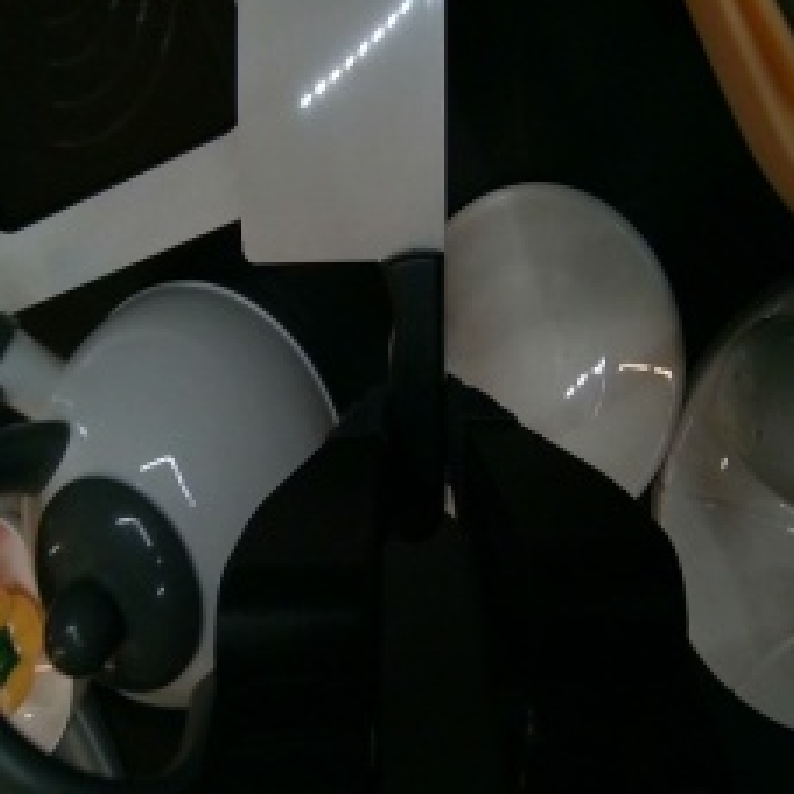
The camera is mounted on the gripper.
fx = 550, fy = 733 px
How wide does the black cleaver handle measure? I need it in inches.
0.5 in.
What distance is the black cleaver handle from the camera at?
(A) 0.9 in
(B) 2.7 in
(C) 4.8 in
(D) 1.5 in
(C) 4.8 in
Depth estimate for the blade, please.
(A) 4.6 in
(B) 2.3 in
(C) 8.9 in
(A) 4.6 in
